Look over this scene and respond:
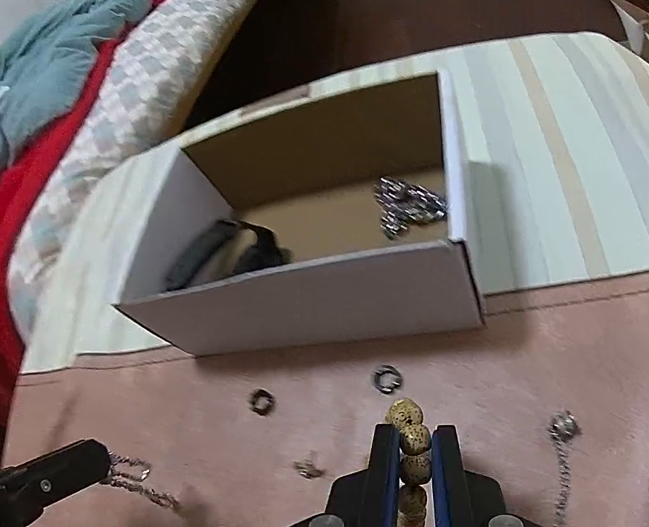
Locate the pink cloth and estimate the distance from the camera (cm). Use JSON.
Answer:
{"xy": [635, 376], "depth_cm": 15.6}

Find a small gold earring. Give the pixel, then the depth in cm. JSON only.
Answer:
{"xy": [308, 470], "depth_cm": 19.6}

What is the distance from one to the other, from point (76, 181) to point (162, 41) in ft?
1.196

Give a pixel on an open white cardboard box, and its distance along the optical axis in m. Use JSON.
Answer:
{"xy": [300, 295], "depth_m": 0.191}

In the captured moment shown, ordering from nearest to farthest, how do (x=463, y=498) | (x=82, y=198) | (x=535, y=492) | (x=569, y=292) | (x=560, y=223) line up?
(x=463, y=498) → (x=535, y=492) → (x=569, y=292) → (x=560, y=223) → (x=82, y=198)

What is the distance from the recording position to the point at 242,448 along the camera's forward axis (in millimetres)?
221

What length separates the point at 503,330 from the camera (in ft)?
0.643

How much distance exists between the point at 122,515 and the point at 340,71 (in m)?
1.308

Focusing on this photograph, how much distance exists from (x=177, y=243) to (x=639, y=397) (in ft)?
0.865

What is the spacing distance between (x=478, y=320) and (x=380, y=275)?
5.8 cm

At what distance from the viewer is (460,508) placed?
72 mm

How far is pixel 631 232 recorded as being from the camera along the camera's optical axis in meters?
0.192

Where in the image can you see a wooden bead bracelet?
(410, 437)

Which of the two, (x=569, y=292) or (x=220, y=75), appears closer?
(x=569, y=292)

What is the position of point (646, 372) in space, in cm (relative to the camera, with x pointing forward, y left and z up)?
(15.4, -13.9, -4.5)

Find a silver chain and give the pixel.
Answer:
(407, 204)

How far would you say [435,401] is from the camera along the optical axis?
19.1 centimetres

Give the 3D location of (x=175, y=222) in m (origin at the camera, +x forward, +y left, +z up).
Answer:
(0.270, 0.093, 0.027)

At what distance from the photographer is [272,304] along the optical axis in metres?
0.200

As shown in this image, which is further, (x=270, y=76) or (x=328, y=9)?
(x=328, y=9)

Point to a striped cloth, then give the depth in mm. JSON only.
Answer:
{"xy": [562, 157], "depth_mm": 237}

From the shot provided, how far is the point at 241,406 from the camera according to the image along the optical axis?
0.234 m

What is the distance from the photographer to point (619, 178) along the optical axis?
8.37 inches
